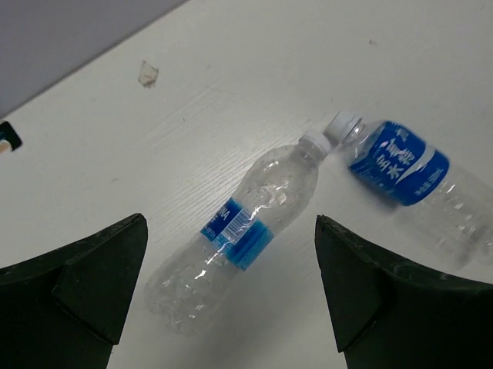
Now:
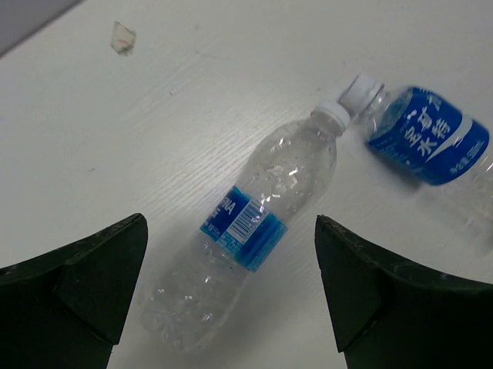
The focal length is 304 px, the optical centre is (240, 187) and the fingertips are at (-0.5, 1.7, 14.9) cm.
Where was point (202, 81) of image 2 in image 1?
[211, 110]
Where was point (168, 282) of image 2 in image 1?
[170, 273]
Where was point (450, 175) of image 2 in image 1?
[415, 197]
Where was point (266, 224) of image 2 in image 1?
[254, 229]
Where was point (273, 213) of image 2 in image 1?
[261, 221]
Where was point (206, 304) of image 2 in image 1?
[201, 293]
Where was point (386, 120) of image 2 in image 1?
[364, 148]
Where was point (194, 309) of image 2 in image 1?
[191, 297]
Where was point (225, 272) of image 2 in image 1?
[218, 267]
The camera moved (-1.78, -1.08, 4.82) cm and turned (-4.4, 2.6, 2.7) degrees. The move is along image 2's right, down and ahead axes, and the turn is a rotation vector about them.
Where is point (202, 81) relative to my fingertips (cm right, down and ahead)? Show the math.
Match in image 1: (211, 110)
Lens distortion: small, but the point shifts too little to triangulate reliably
Depth by eye ≈ 28.4 cm
Right of the camera = (x − centre x) × depth ÷ focal length = (202 − 240) × 28.4 ÷ 304 = -3.6 cm
Down from the camera = (y − centre y) × depth ÷ focal length = (81 − 187) × 28.4 ÷ 304 = -9.9 cm
From the fingertips = (right, down, depth) − fingertips = (-3.6, -9.9, 28.4) − (-0.5, 1.7, 14.9) = (-3.1, -11.6, 13.5) cm
Would closing now pinch that exact spot? no
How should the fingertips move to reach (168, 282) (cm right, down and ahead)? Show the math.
Match in image 1: (170, 273)
Lens distortion: small
Corrected for the turn = (170, 273) rotated by (4.4, -2.6, -2.7) degrees = (160, 253)
Parallax in y = 253 − 282 = -29 px
Pixels from centre = 253 − 187 = 66 px
Depth = (focal length × move down − pixels from centre × move ahead) ÷ parallax = (304 × (-1.08) − 66 × 4.82) ÷ (-29) = (-328.32 − 318.12) ÷ (-29) = -646.44 ÷ (-29) = 22.3 cm
Right of the camera = (x − centre x) × depth ÷ focal length = (168 − 240) × 22.3 ÷ 304 = -5.3 cm
Down from the camera = (y − centre y) × depth ÷ focal length = (282 − 187) × 22.3 ÷ 304 = 7.0 cm
From the fingertips = (right, down, depth) − fingertips = (-5.3, 7.0, 22.3) − (-0.5, 1.7, 14.9) = (-4.8, 5.3, 7.4) cm
Would closing now pinch that exact spot? no
